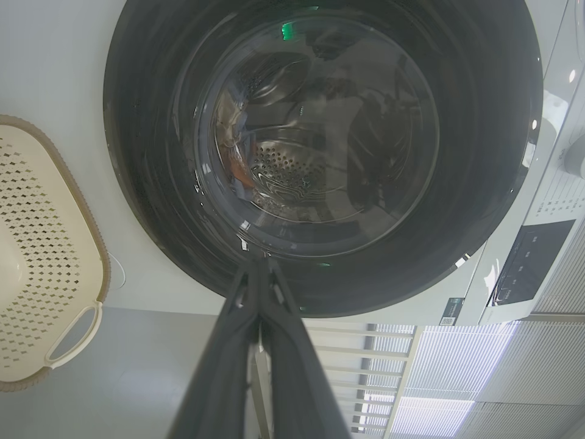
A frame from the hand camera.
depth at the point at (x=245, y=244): 0.431 meters.
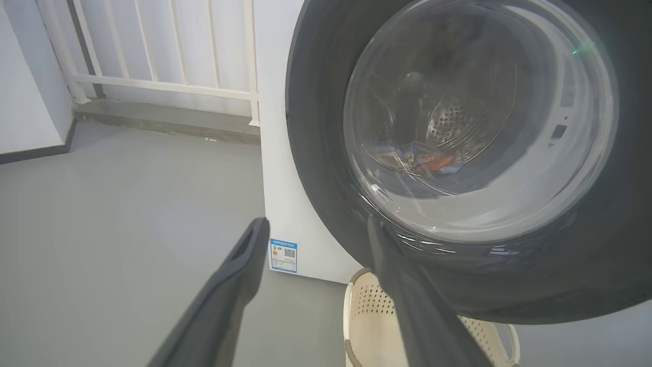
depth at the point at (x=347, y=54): 0.354 meters.
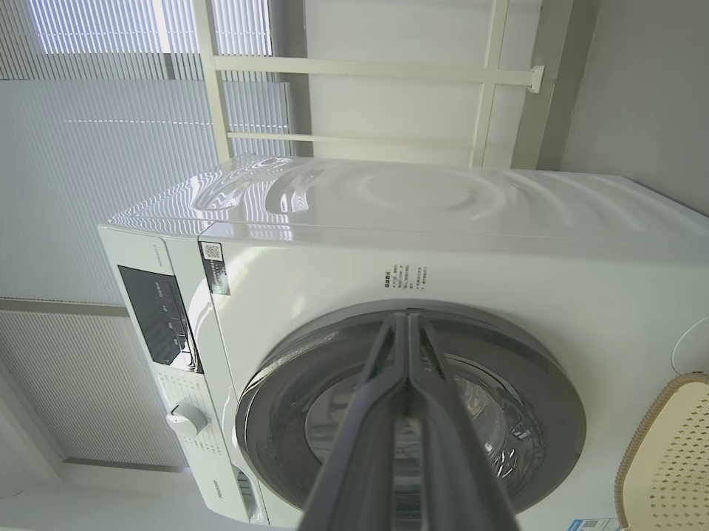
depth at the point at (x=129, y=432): 2.013 meters.
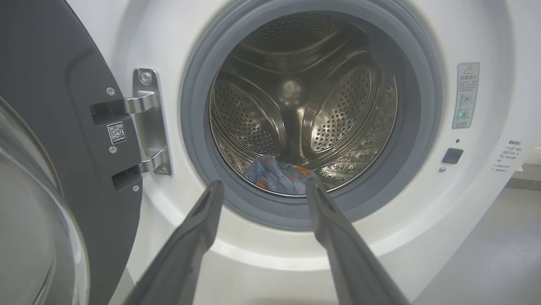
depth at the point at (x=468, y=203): 0.285 meters.
